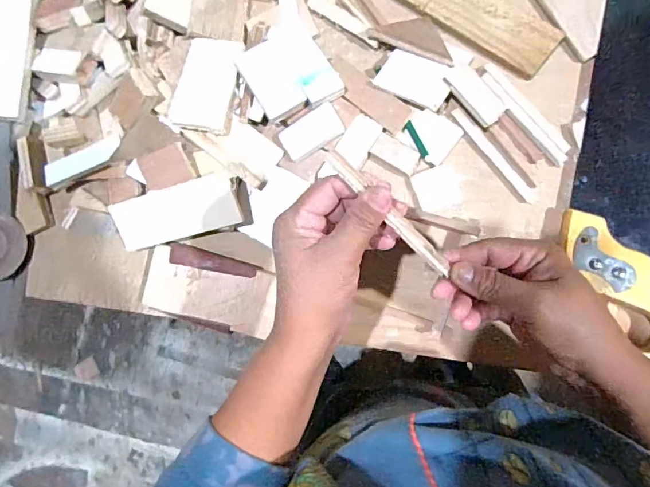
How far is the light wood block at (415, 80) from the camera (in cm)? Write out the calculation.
Edge pixels: (382, 65), (449, 93)
Actual span ≈ 7.4 cm
Span in pixels = √((449 − 382)² + (93 − 65)²) = 73 px
Focal length ≈ 430 px
Depth = focal length × actual span / span in pixels = 430 × 7.4 / 73 = 43.6 cm
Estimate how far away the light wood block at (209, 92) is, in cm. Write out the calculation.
Edge pixels: (214, 39), (195, 129)
Actual span ≈ 10.0 cm
Span in pixels = √((214 − 195)² + (129 − 39)²) = 92 px
Depth = focal length × actual span / span in pixels = 430 × 10.0 / 92 = 46.7 cm
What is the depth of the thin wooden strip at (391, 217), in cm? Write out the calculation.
Edge pixels: (326, 151), (448, 273)
Actual span ≈ 11.7 cm
Span in pixels = √((448 − 326)² + (273 − 151)²) = 173 px
Depth = focal length × actual span / span in pixels = 430 × 11.7 / 173 = 29.1 cm
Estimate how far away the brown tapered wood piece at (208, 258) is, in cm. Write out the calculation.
Edge pixels: (169, 251), (259, 270)
Actual span ≈ 10.0 cm
Span in pixels = √((259 − 169)² + (270 − 251)²) = 92 px
Depth = focal length × actual span / span in pixels = 430 × 10.0 / 92 = 46.7 cm
